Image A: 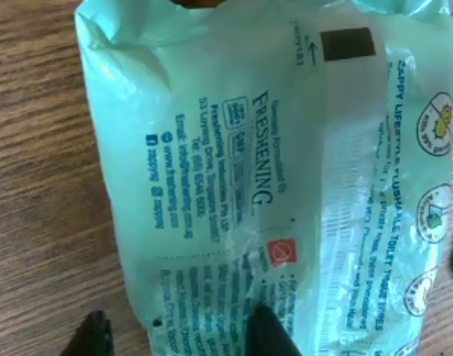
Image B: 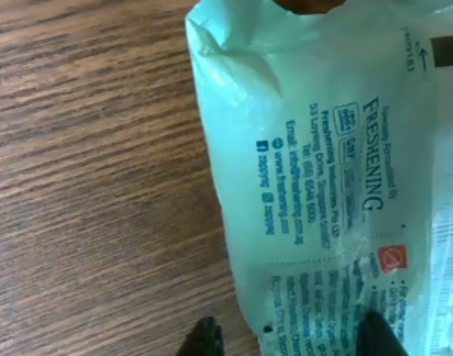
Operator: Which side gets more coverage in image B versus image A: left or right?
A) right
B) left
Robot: B)
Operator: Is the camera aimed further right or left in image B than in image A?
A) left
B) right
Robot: A)
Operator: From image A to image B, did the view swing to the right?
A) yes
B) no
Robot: B)
